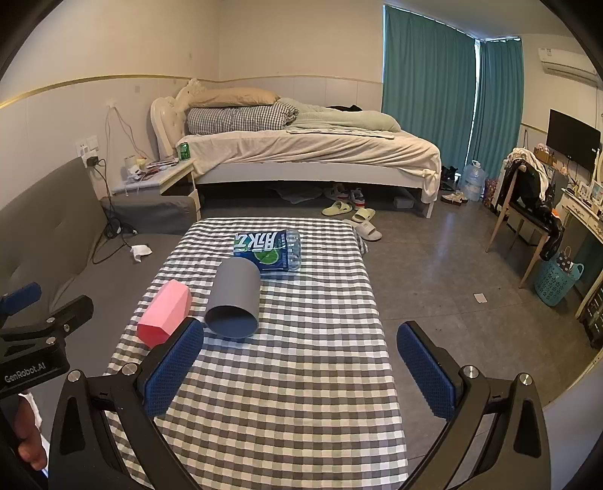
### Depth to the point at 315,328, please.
31.8 cm

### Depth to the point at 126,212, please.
87.3 cm

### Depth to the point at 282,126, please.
156.7 cm

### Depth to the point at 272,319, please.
32.9 cm

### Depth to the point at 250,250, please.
37.1 cm

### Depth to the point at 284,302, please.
35.6 cm

